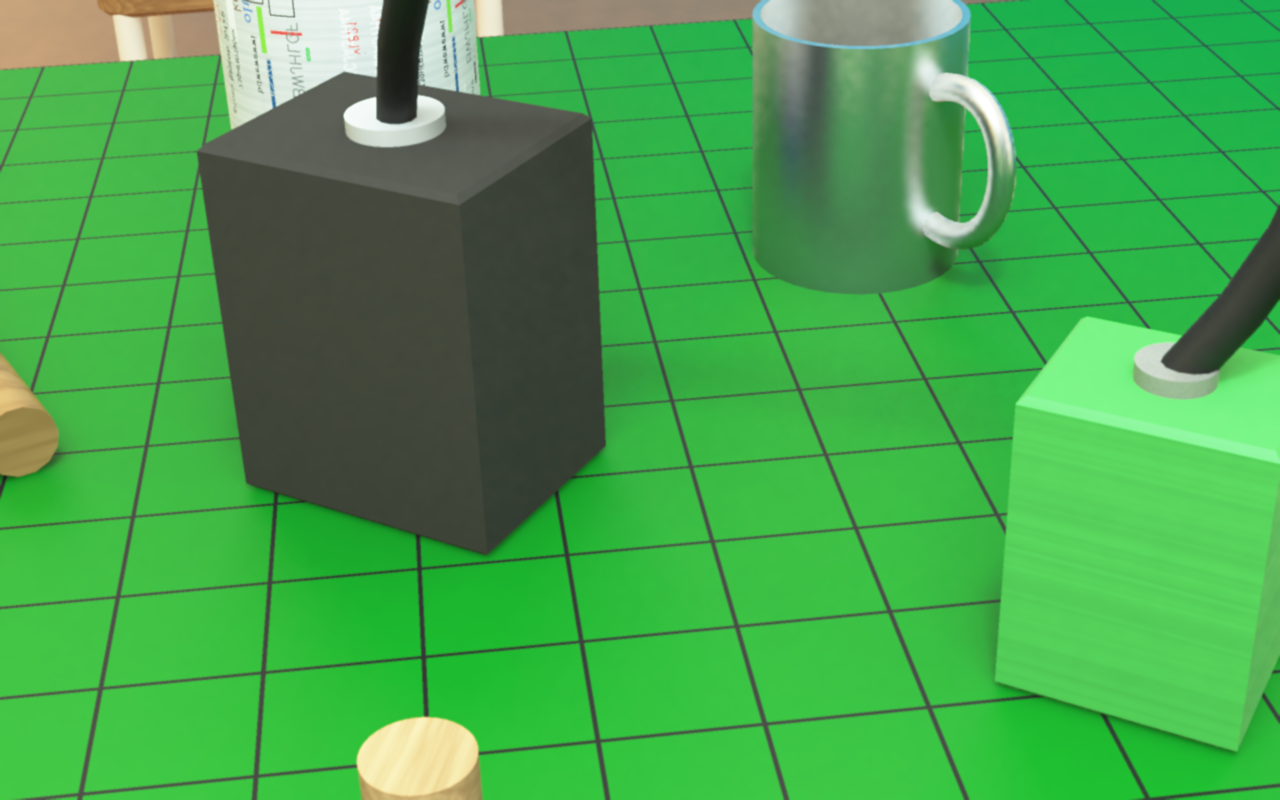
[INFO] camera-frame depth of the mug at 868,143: 0.713 metres.
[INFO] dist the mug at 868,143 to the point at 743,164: 0.151 metres.
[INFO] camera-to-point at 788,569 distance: 0.583 metres.
